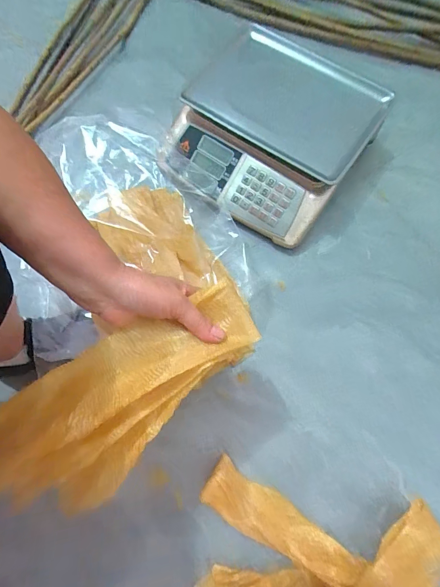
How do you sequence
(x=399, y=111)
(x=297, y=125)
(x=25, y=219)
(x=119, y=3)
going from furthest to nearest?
(x=119, y=3), (x=399, y=111), (x=297, y=125), (x=25, y=219)

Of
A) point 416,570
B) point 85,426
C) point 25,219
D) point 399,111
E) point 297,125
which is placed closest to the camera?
point 25,219

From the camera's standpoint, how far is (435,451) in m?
0.466

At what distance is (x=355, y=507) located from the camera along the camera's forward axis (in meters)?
0.461

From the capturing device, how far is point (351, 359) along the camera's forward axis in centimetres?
52.8

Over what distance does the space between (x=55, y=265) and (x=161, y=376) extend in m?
0.141

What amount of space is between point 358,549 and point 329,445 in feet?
0.461

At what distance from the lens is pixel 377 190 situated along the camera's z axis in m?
0.617

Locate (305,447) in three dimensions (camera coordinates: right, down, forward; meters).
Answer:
(0.139, 0.249, 0.488)

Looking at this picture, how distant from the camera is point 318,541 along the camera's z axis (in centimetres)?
42.6

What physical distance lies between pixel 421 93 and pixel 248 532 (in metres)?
0.918

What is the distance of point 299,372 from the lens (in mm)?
523

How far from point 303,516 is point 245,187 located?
548 millimetres

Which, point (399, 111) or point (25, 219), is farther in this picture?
point (399, 111)

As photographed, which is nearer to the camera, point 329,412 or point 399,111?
point 329,412

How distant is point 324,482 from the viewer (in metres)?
0.470

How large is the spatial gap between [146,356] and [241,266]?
31.5 cm

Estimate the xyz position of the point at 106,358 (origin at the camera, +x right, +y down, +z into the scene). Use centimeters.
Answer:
(-11.6, 6.6, 30.8)

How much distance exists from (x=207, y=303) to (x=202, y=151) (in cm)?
39.7

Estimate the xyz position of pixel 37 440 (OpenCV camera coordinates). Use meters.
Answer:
(-0.176, 0.142, 0.292)

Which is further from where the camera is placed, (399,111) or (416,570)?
(399,111)

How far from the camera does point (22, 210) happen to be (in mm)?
249

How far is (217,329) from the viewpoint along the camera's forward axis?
0.316 meters
